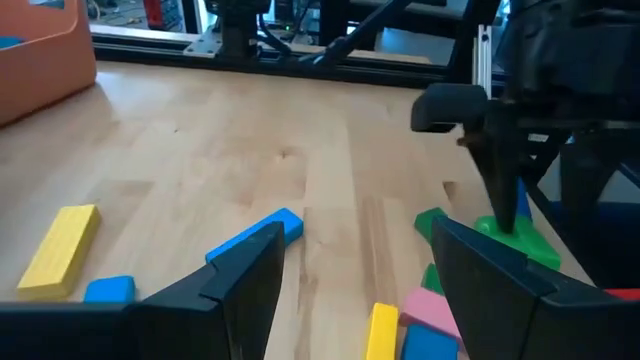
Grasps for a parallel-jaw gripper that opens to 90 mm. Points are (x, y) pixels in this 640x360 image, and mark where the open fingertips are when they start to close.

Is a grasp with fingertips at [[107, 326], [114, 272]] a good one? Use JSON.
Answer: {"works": true}

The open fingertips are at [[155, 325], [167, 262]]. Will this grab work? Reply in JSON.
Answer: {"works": false, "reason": "misses"}

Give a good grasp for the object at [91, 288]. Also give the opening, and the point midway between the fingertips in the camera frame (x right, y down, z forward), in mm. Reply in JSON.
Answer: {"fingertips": [[109, 324], [118, 272]], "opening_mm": 38, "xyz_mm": [-133, 72, 204]}

